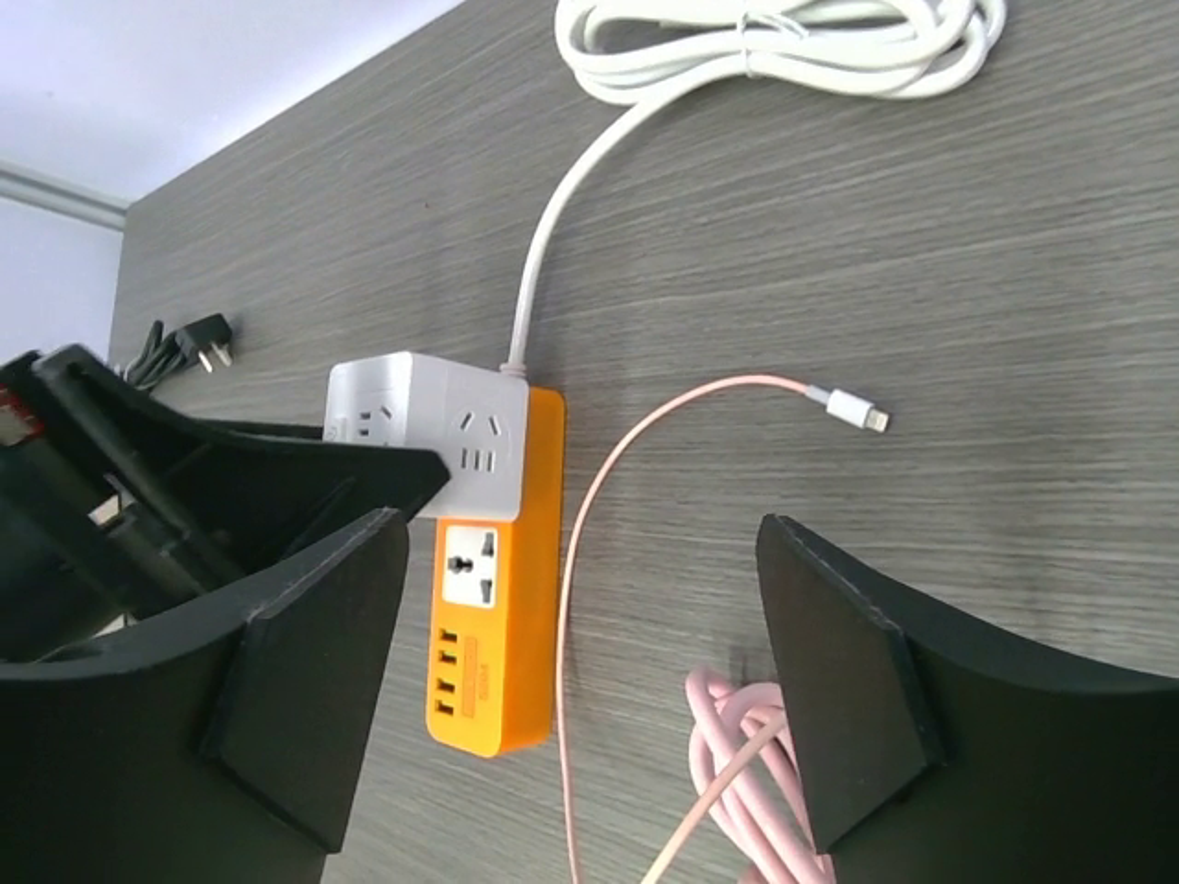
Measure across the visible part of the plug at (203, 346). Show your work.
Actual size: about 3.6 cm
Endpoints: (183, 355), (231, 336)
Apparent size = sqrt((231 - 183)^2 + (355 - 336)^2) = 52 px
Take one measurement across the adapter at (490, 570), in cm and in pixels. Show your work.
Actual size: about 5.7 cm
Endpoints: (435, 568), (556, 574)
Apparent size = sqrt((556 - 435)^2 + (574 - 568)^2) = 121 px
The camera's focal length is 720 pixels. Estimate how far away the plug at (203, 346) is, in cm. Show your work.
Distance = focal length * actual size / apparent size = 720 * 3.6 / 52 = 49.8 cm
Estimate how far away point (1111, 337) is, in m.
0.201
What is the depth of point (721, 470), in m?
0.275
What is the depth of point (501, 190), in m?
0.376
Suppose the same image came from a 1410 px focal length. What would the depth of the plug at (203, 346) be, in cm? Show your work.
Distance = focal length * actual size / apparent size = 1410 * 3.6 / 52 = 97.6 cm
